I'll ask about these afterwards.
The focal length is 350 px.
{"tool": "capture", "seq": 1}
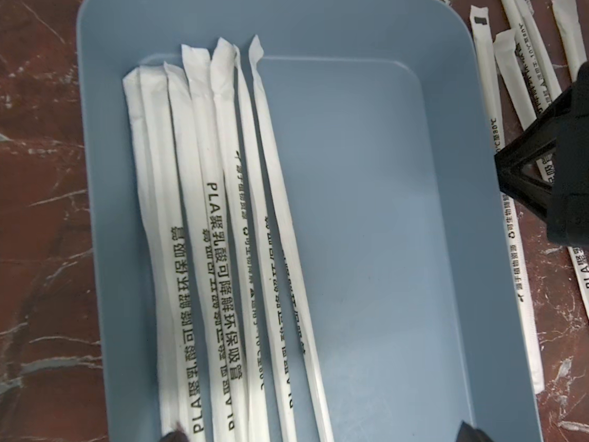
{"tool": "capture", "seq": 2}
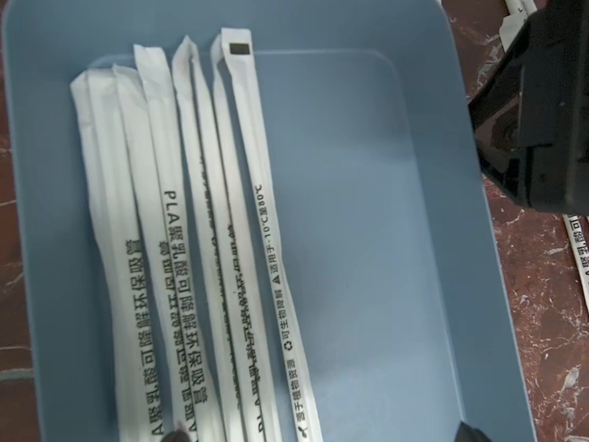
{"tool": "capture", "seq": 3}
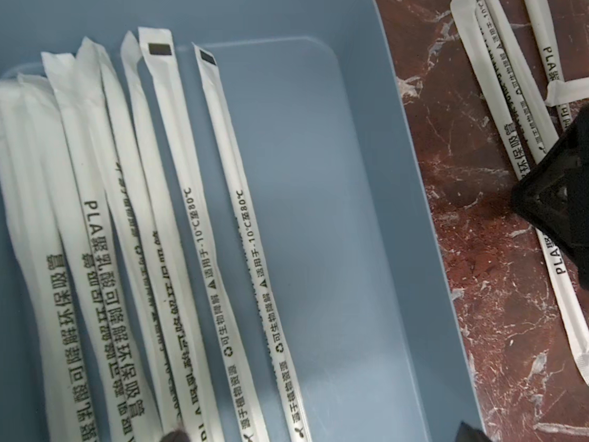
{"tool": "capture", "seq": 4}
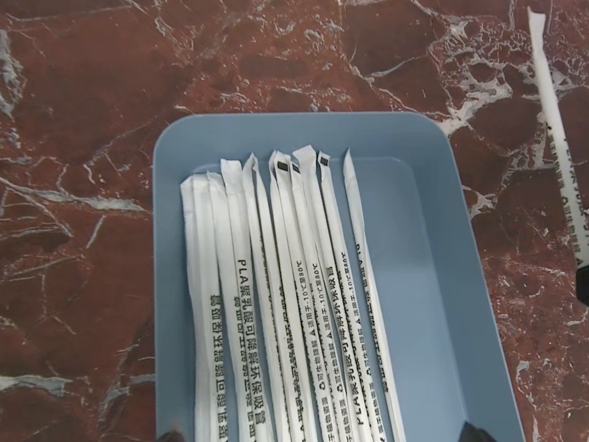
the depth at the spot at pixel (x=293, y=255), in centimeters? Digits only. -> 22.8
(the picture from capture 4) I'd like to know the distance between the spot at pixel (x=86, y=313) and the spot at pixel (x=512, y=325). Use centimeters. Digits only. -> 27.4
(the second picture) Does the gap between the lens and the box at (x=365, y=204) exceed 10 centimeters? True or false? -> true
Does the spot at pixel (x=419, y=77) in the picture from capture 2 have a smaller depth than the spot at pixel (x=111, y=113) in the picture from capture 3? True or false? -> false
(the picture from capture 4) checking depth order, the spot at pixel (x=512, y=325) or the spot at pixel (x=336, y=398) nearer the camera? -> spot at pixel (x=336, y=398)
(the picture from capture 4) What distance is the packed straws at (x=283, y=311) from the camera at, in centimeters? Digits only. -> 21.5
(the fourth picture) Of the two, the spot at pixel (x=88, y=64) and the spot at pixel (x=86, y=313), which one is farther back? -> spot at pixel (x=88, y=64)
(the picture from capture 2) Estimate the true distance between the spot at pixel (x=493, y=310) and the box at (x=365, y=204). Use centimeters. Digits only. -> 8.0
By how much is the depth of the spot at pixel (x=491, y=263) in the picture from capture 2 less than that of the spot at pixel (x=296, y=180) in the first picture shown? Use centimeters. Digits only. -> 3.3
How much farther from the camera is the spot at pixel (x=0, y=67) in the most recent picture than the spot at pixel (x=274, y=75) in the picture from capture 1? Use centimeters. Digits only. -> 5.9
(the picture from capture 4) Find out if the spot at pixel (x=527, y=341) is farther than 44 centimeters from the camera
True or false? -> false
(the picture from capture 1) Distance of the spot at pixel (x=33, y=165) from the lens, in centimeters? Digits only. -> 17.6
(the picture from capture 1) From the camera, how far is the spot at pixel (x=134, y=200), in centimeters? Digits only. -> 17.8
